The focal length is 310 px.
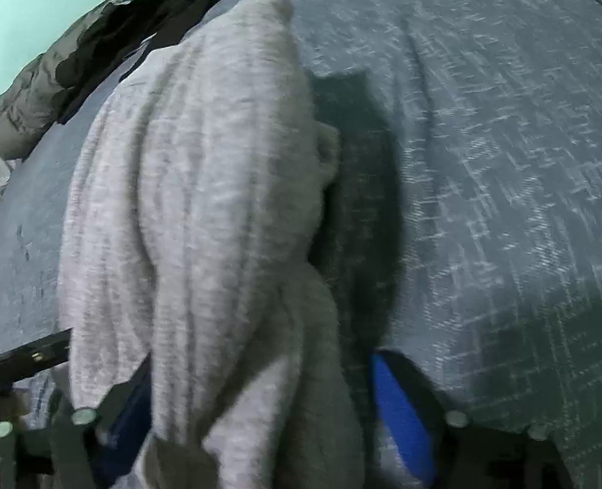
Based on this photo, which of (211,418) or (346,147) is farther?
(346,147)

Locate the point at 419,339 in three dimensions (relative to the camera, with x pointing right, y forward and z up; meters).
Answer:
(0.046, 0.110, -0.036)

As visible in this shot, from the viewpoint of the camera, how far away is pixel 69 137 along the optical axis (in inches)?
18.84

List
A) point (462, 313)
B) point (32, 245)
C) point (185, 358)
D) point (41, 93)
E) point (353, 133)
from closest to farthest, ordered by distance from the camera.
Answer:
point (185, 358) → point (462, 313) → point (353, 133) → point (32, 245) → point (41, 93)

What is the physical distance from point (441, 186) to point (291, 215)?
79mm

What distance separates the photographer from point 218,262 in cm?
8.5

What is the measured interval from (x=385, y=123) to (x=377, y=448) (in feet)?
0.52

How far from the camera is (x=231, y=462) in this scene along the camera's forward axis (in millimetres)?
77

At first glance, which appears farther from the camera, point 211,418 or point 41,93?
point 41,93

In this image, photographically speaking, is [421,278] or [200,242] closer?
[200,242]

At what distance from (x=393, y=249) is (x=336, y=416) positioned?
0.07 metres

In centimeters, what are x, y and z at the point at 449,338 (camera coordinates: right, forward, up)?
(5.7, 10.5, -3.4)

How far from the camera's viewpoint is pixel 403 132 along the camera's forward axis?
0.15m

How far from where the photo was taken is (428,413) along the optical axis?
71 mm

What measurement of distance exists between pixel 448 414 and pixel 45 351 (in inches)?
8.35

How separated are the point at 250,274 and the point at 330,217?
0.248 feet

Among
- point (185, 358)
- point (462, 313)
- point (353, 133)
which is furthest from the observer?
point (353, 133)

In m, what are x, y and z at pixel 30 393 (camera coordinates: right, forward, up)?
(-0.316, 0.230, -0.171)

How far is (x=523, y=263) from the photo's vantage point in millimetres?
101

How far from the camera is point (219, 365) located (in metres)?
0.08

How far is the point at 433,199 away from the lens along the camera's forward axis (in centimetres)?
13.2

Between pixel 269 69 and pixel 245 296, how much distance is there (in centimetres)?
8.1

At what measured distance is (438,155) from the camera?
0.14m
